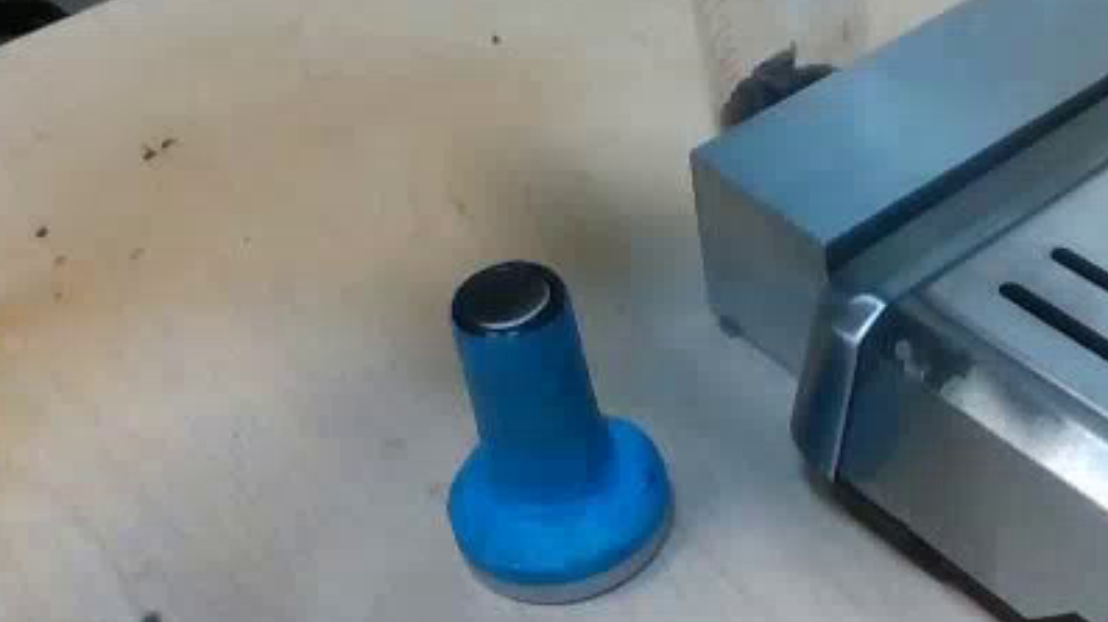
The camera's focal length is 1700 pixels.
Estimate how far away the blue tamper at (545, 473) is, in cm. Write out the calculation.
Real span ≈ 7.5 cm
Opposite edges: (455, 292), (605, 592)
Apparent span = sqrt((605 - 455)^2 + (592 - 292)^2) = 335 px
Depth = focal length * real span / apparent span = 1700 * 7.5 / 335 = 38.1 cm
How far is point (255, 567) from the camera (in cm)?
39.5
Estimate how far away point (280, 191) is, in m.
0.507
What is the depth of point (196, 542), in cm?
40.4
